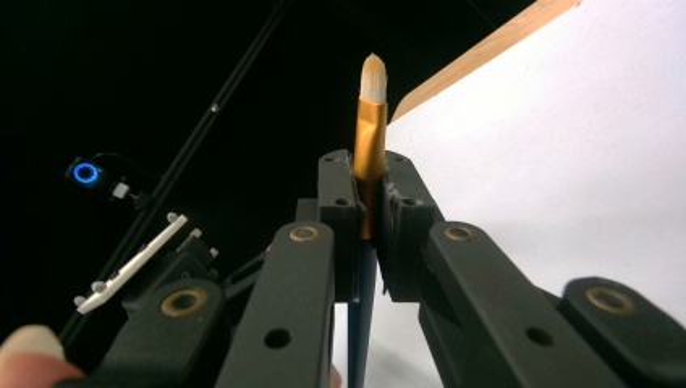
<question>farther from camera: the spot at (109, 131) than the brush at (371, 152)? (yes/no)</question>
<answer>yes</answer>
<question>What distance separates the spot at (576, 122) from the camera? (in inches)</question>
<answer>approx. 9.5 in</answer>
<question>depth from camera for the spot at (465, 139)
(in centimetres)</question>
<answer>approx. 36.0 cm</answer>
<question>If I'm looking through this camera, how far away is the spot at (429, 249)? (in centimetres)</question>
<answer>approx. 7.5 cm</answer>
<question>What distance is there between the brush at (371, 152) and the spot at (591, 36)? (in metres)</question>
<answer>approx. 0.281 m</answer>
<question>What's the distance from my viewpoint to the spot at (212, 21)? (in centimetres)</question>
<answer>approx. 120.6 cm</answer>
